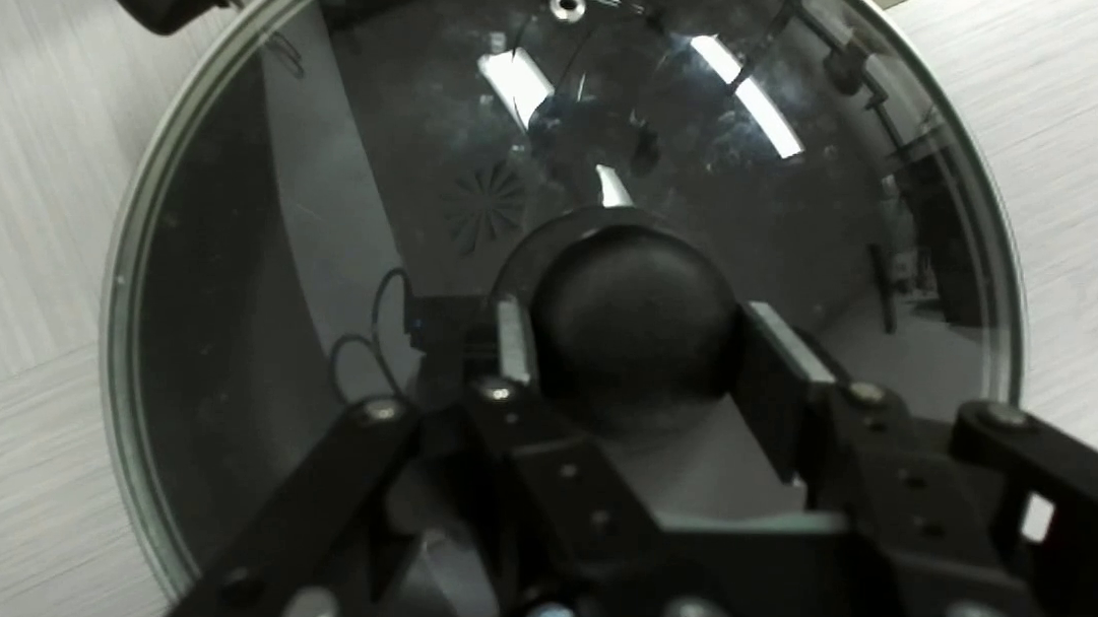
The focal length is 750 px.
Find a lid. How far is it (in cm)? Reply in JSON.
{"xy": [529, 61], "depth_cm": 20.7}
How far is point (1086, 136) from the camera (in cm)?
34.6
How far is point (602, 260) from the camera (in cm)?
16.2
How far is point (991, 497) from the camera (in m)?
0.115
